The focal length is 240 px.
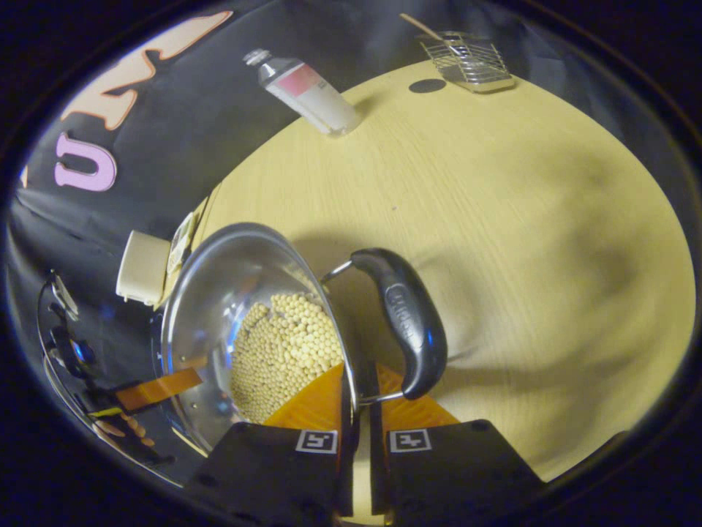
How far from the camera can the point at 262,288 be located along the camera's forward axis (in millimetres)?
229

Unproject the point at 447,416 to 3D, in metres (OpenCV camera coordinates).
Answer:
(0.039, 0.071, 0.071)

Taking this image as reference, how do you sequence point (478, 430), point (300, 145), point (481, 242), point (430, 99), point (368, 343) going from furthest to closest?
point (300, 145)
point (430, 99)
point (368, 343)
point (481, 242)
point (478, 430)

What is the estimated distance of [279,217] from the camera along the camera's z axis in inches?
11.23

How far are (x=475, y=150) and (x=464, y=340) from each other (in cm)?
17.6

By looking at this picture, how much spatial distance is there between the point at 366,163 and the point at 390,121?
0.082 m

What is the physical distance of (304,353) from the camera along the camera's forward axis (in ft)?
0.610

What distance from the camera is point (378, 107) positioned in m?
0.265

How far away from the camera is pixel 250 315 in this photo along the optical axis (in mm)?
240

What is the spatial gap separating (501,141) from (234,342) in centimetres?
37.3

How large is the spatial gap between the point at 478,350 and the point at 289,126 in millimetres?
523

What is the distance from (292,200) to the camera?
0.282 m

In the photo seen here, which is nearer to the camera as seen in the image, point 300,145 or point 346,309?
point 346,309

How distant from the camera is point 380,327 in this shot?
0.165 m

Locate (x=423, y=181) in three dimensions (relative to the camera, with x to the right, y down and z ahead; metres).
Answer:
(0.062, -0.080, 0.184)

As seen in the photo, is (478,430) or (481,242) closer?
(478,430)

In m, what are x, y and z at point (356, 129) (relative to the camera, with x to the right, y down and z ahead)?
(0.006, -0.202, 0.269)

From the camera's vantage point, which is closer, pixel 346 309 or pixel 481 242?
pixel 481 242

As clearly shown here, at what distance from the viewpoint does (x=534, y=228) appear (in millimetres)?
122

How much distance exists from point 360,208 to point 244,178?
0.338 metres

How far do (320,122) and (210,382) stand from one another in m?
0.409

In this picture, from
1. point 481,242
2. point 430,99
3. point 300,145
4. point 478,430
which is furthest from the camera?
point 300,145

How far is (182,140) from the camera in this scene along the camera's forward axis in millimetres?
360
